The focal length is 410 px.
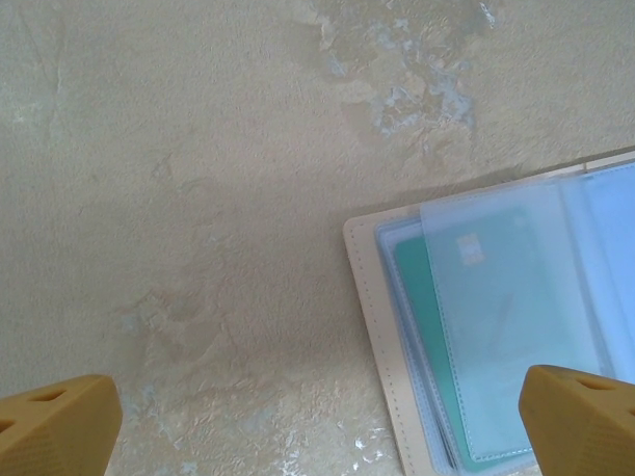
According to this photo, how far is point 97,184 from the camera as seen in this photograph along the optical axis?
0.164m

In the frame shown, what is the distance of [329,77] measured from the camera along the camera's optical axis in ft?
0.560

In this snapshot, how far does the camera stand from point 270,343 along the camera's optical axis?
0.518 ft

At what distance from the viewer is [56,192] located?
6.44 inches

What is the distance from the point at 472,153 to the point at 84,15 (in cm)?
17.6

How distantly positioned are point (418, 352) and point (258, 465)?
74 millimetres

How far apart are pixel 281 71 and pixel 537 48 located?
110 mm

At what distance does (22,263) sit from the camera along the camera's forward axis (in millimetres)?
160

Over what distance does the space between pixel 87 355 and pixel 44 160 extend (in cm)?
8.2

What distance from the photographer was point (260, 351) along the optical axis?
157 mm

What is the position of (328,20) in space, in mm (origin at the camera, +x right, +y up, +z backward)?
(5, 94, -173)

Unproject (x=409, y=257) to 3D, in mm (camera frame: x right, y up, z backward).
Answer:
(34, -7, -150)

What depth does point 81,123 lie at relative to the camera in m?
0.167

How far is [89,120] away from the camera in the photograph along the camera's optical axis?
16.7 cm

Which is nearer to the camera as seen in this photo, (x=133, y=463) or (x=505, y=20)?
(x=133, y=463)

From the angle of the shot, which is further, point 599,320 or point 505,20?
point 505,20

